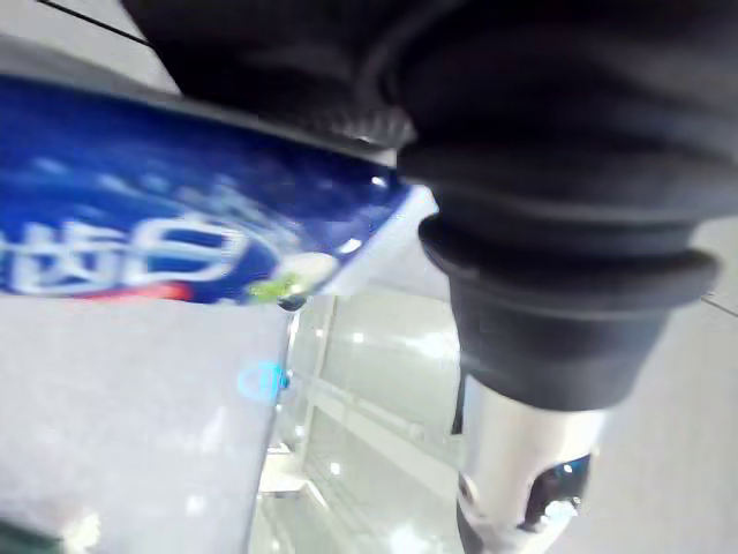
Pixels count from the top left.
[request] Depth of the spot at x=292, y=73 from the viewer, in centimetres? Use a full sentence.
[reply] From the lens, the spot at x=292, y=73 is about 8.2cm away.
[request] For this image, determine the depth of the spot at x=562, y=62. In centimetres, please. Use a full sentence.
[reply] Relative to the camera, the spot at x=562, y=62 sits at a depth of 7.8cm.
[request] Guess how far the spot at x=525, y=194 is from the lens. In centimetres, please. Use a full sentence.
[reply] The estimated depth of the spot at x=525, y=194 from the camera is 9.7cm.
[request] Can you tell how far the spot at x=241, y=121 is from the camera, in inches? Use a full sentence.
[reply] From where the picture was taken, the spot at x=241, y=121 is about 2.7in away.
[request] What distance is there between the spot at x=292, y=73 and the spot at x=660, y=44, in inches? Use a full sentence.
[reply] Taking depth into account, the spot at x=292, y=73 and the spot at x=660, y=44 are 3.2in apart.
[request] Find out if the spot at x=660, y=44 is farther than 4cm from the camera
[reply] yep
